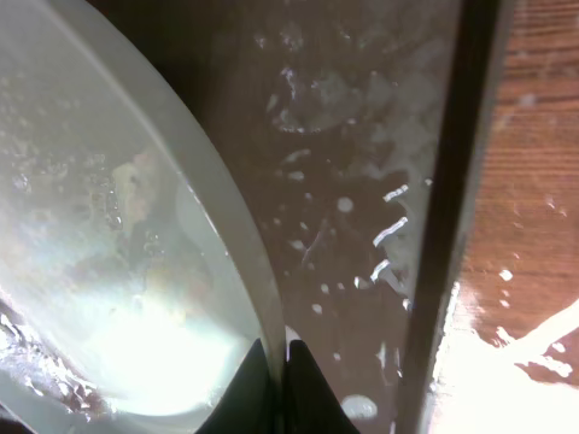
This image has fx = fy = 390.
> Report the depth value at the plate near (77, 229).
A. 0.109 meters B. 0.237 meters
A. 0.109 meters
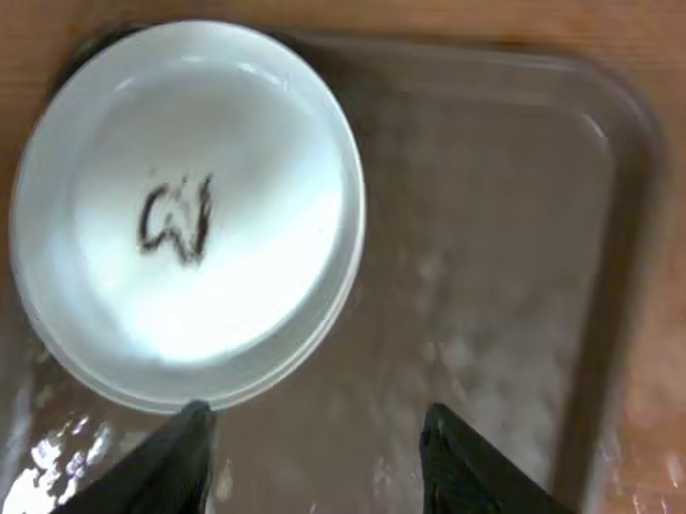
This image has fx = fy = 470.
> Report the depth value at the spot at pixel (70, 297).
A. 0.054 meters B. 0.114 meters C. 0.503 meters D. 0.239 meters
D. 0.239 meters
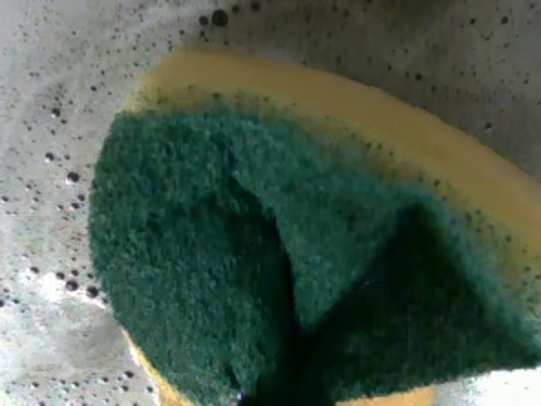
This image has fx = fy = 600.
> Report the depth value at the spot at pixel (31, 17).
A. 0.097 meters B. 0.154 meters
A. 0.097 meters
